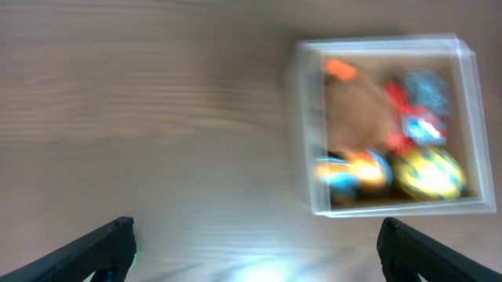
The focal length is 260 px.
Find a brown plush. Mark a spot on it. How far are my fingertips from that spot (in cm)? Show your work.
Where the fingertips would meet: at (250, 231), depth ≈ 9.5 cm
Brown plush: at (361, 121), depth ≈ 29.3 cm
Ahead = object depth - fingertip depth = 29.3 - 9.5 = 19.8 cm
Right of the fingertips ≈ 12.7 cm
Down from the fingertips ≈ -5.8 cm
Distance = sqrt(ahead^2 + right^2 + down^2) = sqrt(19.8^2 + 12.7^2 + (-5.8)^2) = 24.2 cm
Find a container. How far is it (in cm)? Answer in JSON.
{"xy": [438, 53], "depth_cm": 29.6}
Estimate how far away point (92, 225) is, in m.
0.34
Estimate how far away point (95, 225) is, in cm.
34.3
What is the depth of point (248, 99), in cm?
37.4
